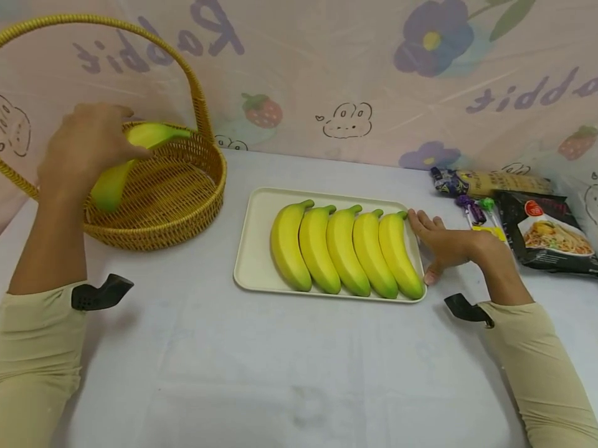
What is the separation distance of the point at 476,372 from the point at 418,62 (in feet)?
1.648

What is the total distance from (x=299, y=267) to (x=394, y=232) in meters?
0.173

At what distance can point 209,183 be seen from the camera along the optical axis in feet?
1.765

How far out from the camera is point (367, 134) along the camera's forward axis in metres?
0.556

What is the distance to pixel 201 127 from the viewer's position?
1.598ft

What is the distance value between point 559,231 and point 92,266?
2.520 feet

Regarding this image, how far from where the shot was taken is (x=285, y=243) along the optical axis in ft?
1.453

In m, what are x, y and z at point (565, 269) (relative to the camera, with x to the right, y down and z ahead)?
(0.460, 0.087, 0.494)

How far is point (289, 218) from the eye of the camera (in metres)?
0.472

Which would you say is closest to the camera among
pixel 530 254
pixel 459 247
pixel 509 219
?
pixel 459 247

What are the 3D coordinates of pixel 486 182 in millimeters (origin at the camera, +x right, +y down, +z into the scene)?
(380, -93, 583)

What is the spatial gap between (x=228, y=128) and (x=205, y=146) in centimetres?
7.5

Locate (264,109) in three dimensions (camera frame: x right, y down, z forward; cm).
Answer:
(-6.0, -22.3, 51.2)

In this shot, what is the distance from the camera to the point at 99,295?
0.297 metres

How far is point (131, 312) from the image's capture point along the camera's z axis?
398mm

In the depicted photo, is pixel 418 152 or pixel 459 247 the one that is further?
pixel 418 152

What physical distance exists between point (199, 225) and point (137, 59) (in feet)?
0.923

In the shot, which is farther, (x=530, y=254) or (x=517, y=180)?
(x=517, y=180)

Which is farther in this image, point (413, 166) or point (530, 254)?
point (413, 166)

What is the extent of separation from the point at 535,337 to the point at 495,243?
5.01 inches

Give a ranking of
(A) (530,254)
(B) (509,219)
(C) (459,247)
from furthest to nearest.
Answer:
(B) (509,219), (A) (530,254), (C) (459,247)

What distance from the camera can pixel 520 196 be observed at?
1.794 feet

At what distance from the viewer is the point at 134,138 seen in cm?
40.3
